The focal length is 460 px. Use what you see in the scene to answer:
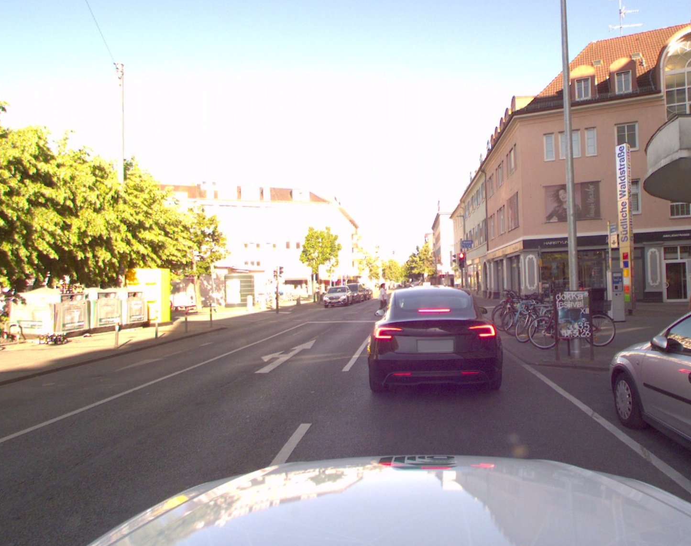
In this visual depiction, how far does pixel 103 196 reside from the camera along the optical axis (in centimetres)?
1939

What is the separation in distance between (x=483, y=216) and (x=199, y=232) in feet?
77.2

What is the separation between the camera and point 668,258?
2611 centimetres

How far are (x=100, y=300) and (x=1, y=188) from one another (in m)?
4.85

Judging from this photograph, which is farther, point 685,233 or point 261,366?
point 685,233

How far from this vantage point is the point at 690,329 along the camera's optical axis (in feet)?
11.2

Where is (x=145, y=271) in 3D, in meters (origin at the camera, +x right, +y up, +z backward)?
(-8.24, 0.03, -21.09)

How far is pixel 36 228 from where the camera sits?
15.6 m

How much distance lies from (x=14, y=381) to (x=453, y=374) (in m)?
8.82

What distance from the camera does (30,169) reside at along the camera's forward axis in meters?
15.8

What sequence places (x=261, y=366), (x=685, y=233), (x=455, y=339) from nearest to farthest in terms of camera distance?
(x=455, y=339) < (x=261, y=366) < (x=685, y=233)

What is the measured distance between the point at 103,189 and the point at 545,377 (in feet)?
59.6

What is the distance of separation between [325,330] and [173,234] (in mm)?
11223

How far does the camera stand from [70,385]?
9.05 metres

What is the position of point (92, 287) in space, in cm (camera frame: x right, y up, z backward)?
(-975, -58, -1995)

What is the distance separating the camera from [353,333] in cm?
1424

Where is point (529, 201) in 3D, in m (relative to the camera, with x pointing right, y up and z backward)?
(10.88, 4.14, -25.97)

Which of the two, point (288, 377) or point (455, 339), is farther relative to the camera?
point (288, 377)

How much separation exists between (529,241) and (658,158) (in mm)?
17392

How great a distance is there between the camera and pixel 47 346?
1494 cm

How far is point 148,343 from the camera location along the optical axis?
15.0 metres

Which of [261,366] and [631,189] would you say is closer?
[261,366]

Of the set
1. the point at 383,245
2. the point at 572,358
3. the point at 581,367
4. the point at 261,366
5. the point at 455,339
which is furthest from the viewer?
the point at 383,245
